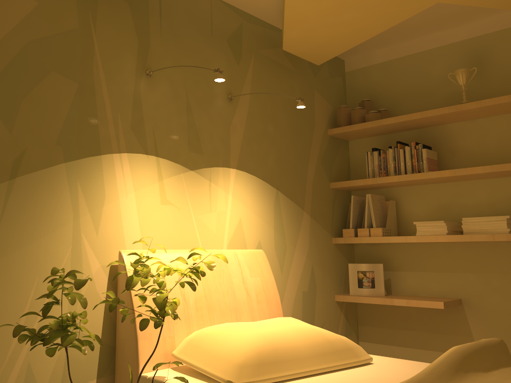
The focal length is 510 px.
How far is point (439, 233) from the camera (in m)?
3.326
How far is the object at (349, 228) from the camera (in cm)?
375.9
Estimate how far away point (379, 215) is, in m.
3.603
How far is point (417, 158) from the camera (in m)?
3.454
